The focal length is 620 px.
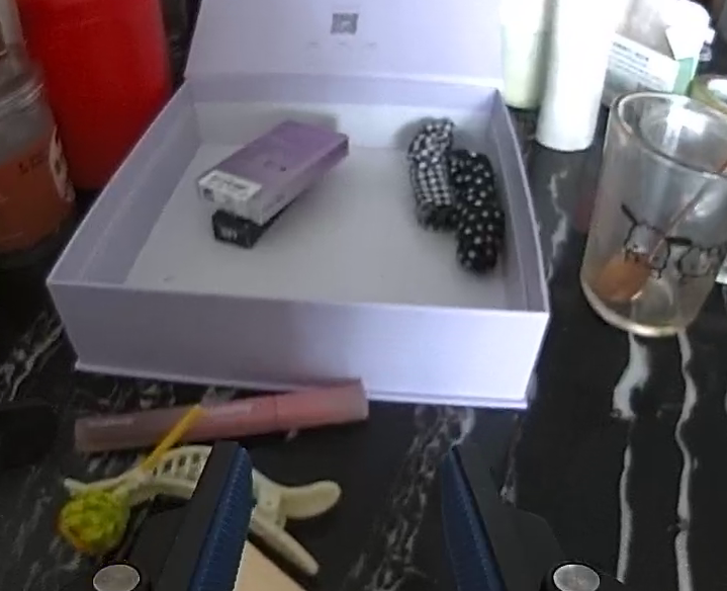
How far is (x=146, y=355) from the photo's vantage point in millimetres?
277

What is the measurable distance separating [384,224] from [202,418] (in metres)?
0.170

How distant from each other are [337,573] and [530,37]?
1.310 feet

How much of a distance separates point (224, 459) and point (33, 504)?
180mm

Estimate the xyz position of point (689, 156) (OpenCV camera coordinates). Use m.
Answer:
(0.172, -0.073, 0.291)

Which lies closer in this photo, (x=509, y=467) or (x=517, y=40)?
(x=509, y=467)

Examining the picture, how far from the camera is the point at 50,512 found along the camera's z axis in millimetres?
230

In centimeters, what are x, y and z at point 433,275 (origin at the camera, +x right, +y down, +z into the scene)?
(3.8, -1.1, 33.8)

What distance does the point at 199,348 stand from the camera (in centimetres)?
27.0

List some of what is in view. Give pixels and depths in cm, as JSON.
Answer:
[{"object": "purple carton", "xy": [274, 167], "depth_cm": 35.2}, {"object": "spoon", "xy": [673, 222], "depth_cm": 25.3}, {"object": "open lavender box", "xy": [298, 313], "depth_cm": 24.9}, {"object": "red canister", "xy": [96, 60], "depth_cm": 33.9}, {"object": "yellow-green lollipop", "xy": [90, 515], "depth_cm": 20.6}, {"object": "pink tube", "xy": [228, 414], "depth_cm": 25.8}]

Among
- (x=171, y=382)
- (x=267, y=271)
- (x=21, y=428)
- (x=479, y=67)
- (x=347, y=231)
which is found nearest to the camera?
(x=21, y=428)

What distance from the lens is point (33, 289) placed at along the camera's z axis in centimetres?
33.3

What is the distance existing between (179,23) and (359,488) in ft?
1.252

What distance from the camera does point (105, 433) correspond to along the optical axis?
0.249 m

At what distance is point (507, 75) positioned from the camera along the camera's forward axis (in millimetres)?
470

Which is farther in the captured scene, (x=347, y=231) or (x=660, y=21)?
(x=660, y=21)

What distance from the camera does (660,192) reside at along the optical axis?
0.815ft

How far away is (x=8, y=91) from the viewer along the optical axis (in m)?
0.291
